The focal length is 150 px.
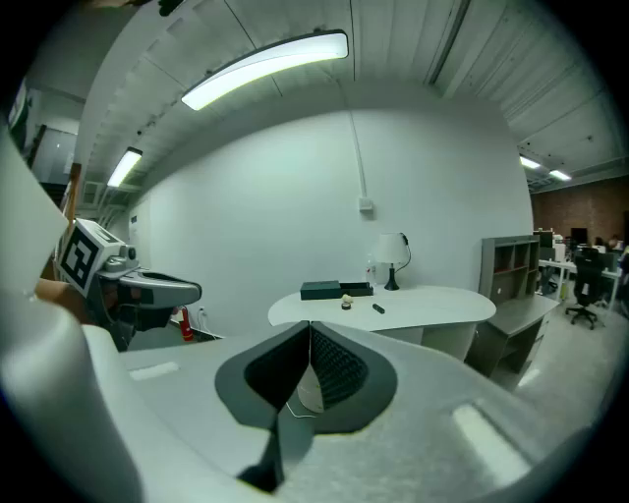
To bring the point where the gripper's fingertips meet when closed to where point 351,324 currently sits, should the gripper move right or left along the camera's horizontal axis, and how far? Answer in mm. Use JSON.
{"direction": "right", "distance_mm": 168}

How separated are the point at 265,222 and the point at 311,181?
48.2 centimetres

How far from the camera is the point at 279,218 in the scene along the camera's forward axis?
1134mm

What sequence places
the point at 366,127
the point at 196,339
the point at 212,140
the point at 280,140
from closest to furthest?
the point at 366,127 → the point at 280,140 → the point at 212,140 → the point at 196,339

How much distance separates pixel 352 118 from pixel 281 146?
63.6 centimetres

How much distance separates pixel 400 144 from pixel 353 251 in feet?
2.99

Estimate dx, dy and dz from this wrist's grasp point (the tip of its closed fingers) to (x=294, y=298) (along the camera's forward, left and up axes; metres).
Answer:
(0.807, 0.110, -0.263)

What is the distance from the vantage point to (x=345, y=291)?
85.1 cm

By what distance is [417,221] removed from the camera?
3.044 feet

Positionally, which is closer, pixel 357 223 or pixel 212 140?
pixel 357 223

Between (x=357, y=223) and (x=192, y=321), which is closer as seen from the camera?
(x=357, y=223)

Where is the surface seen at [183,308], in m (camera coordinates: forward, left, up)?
(1.386, 1.565, -0.733)

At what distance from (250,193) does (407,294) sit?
138.9 centimetres

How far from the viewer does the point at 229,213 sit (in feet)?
4.04

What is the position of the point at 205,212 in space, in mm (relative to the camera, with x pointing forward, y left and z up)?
(1300, 1085, 365)

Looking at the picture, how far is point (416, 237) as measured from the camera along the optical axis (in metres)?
0.94

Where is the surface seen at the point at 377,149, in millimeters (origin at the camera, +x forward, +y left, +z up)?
(947, -492, 746)

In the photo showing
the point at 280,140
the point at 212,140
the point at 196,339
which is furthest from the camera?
the point at 196,339

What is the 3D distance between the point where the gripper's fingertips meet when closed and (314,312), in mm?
655

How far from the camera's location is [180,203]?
4.577 feet

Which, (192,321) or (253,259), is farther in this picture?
(192,321)

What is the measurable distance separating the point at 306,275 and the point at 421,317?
794mm

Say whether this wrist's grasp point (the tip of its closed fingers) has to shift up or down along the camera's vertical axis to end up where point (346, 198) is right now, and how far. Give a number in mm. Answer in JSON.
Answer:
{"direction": "up", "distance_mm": 410}

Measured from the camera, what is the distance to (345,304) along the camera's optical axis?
2.415ft

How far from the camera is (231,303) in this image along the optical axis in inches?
50.68

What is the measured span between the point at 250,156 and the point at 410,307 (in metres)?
1.62

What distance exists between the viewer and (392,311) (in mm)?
616
